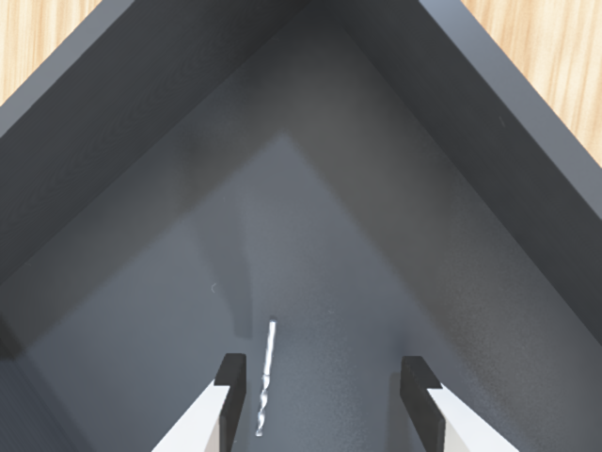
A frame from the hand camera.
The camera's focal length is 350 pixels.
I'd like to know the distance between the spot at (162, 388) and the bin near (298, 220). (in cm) 10.7 cm.
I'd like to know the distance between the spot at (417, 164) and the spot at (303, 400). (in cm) 11.7 cm.
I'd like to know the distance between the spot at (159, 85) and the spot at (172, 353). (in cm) 12.2 cm.
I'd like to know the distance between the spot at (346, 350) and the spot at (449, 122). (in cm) 10.3 cm.
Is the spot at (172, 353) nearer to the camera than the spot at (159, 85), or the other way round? The spot at (159, 85).
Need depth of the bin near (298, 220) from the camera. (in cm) 15.5 cm.
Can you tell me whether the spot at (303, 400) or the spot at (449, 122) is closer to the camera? The spot at (449, 122).
